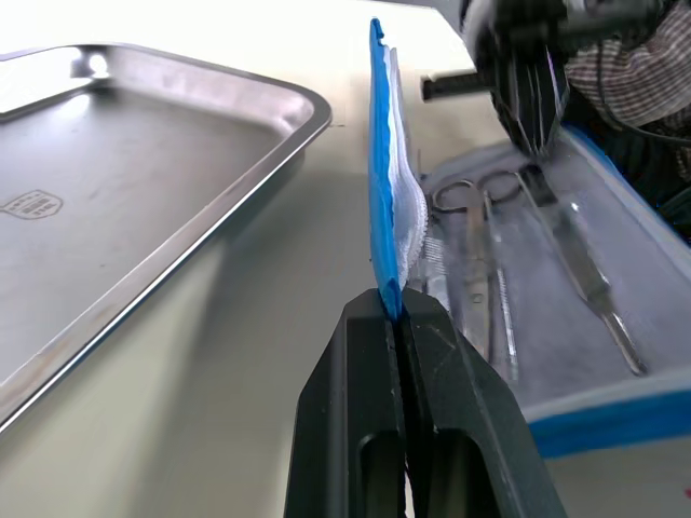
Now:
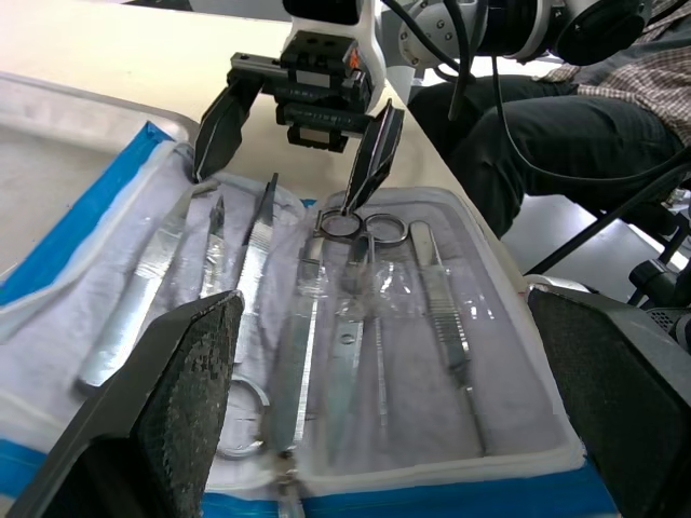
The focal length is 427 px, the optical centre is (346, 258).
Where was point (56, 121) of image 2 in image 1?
[190, 90]
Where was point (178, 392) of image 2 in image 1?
on the gripper
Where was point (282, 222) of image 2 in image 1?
hidden
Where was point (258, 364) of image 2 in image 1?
hidden
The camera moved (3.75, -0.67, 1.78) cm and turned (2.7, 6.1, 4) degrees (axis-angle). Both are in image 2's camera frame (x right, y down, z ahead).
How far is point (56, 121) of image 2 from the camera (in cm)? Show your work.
Match in image 1: (190, 90)
Lens distortion: small
Without the rotation = (190, 90) rotated by (-2.7, -6.1, -4) degrees = (128, 119)
Parallax in x = 128 − 56 = 72 px
Pixels from centre = 128 − 346 = -218 px
Depth = (focal length × move right − pixels from centre × move ahead) / parallax = (427 × 3.75 − (-218) × 1.78) / 72 = (1601.25 − (-388.04)) / 72 = 1989.29 / 72 = 27.6 cm
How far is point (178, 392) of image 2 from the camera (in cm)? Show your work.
Match in image 1: it moves with the camera, so can't triangulate
Estimated depth ≈ 6.6 cm
